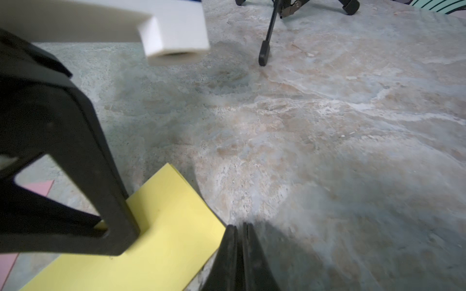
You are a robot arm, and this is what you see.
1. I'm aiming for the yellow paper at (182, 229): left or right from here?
Left
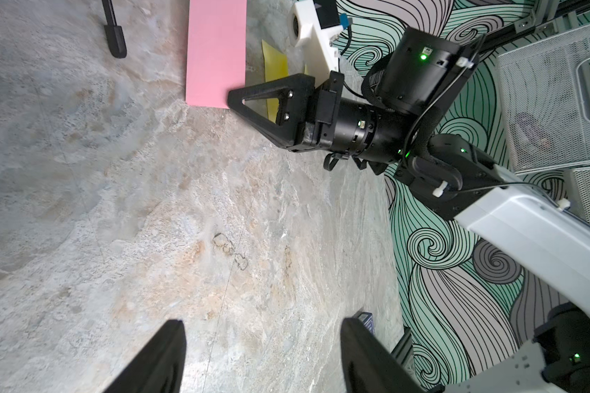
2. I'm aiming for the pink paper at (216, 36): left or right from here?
Left
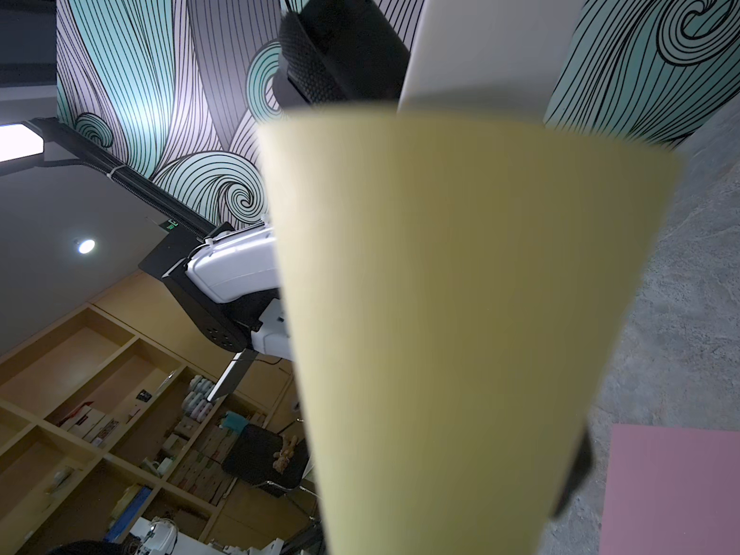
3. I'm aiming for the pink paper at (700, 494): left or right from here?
Right
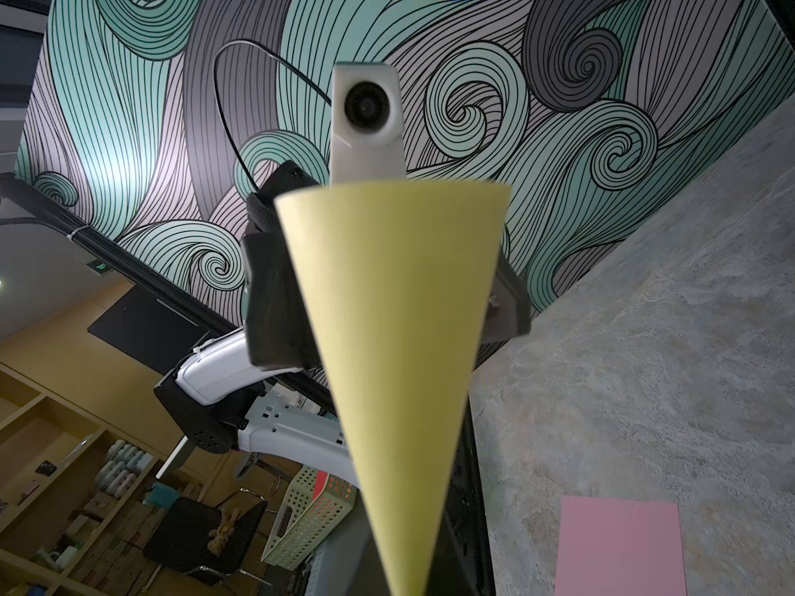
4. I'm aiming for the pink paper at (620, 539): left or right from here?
Right
